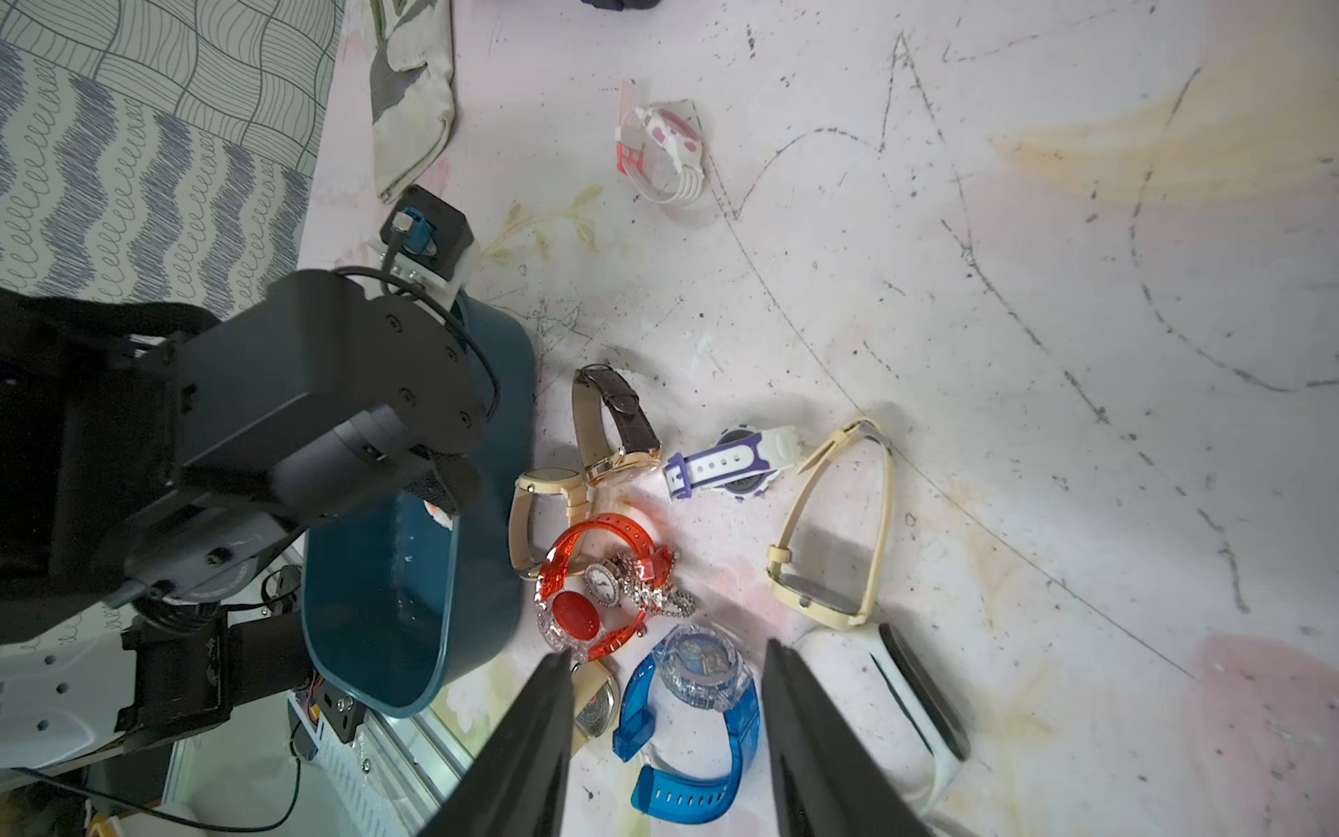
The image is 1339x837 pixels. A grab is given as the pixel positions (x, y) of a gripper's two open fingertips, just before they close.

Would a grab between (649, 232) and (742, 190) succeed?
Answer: No

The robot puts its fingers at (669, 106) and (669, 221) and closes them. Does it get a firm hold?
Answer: Yes

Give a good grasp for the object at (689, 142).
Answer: [[650, 171], [722, 138]]

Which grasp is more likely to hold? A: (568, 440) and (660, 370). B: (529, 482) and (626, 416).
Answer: A

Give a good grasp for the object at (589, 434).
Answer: [[574, 457], [663, 388]]

